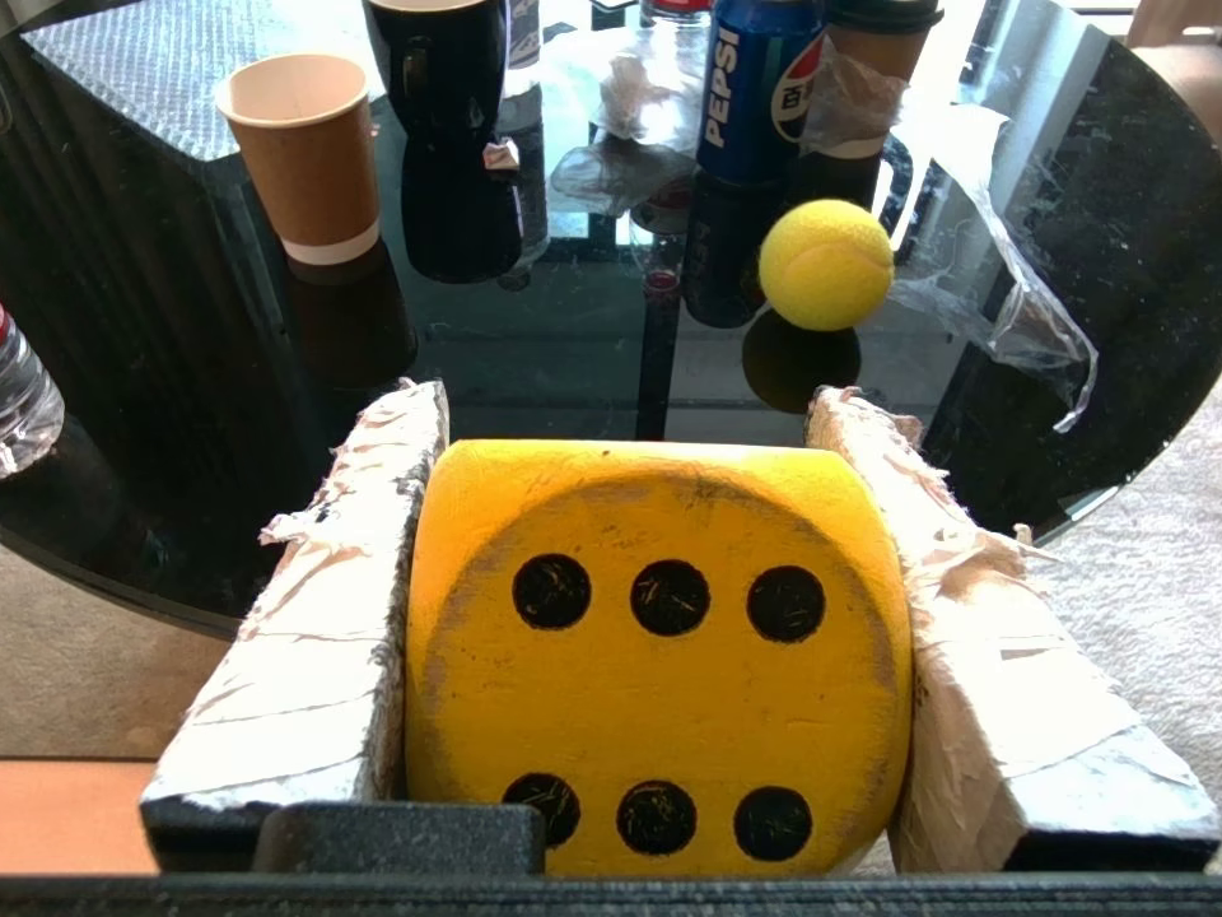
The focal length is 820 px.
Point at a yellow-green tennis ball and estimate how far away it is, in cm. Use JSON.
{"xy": [826, 250], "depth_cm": 39.4}
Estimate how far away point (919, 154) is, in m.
0.549
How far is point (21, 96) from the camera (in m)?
0.615
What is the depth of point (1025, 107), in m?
0.599
